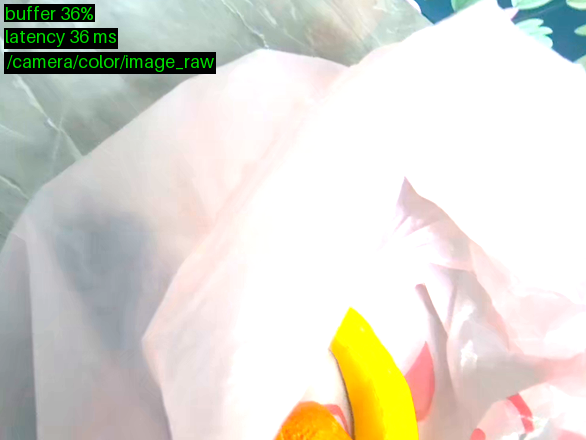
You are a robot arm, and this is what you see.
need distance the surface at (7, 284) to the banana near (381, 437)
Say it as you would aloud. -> nineteen centimetres
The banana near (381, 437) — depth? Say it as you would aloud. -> twenty-one centimetres
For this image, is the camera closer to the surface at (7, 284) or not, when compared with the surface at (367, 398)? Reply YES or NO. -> YES
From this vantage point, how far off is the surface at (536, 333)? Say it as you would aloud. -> twenty-five centimetres
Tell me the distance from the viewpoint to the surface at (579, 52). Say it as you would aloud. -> fifty-four centimetres
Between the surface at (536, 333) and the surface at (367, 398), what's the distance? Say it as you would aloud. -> ten centimetres
